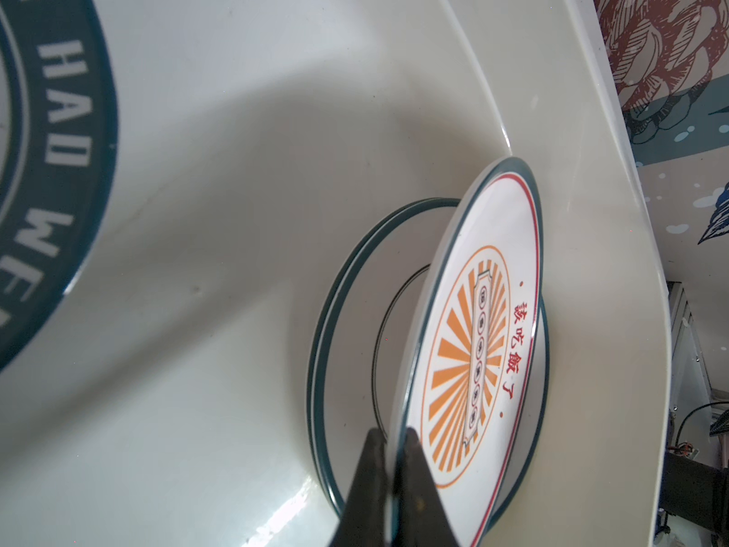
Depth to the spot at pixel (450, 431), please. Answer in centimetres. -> I'd say 14.6 centimetres.
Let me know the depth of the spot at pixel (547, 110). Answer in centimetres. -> 14.4 centimetres from the camera.
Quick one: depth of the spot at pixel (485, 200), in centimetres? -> Approximately 12.8 centimetres.
